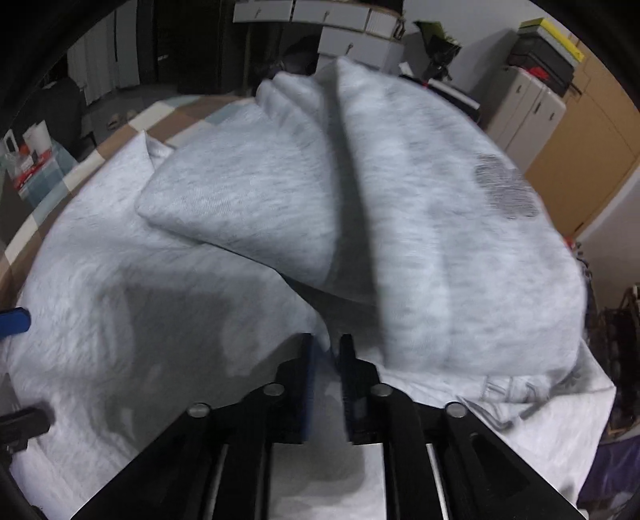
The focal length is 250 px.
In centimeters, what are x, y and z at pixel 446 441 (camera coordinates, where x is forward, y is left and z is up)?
(5.2, -3.3, -4.6)

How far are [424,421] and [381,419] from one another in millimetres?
13

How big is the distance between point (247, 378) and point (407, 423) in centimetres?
6.6

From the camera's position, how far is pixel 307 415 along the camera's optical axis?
64 millimetres

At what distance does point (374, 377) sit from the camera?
0.08m

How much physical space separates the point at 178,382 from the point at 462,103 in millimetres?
958

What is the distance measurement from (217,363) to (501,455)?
0.11 m

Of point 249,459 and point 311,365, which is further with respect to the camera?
point 311,365

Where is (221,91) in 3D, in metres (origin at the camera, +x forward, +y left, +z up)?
(1.123, 0.670, 1.163)

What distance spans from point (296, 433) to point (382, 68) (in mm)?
1221

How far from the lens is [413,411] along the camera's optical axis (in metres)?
0.06

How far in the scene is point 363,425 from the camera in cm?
6.2

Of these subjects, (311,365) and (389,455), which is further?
(311,365)

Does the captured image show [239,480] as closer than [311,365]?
Yes

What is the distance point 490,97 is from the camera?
0.74m

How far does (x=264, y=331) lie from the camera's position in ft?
0.39

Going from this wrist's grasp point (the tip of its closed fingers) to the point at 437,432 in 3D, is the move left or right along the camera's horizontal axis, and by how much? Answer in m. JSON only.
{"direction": "right", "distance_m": 0.031}

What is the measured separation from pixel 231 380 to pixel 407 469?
0.251 ft

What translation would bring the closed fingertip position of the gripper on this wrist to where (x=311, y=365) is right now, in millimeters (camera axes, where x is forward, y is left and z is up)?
(-43, 7, 4)

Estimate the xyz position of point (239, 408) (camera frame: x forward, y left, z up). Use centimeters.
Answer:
(6.2, 2.6, -3.9)

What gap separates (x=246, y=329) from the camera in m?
0.12

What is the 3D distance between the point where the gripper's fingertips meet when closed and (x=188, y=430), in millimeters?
89

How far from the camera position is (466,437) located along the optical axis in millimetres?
48

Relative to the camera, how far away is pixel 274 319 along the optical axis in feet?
0.39
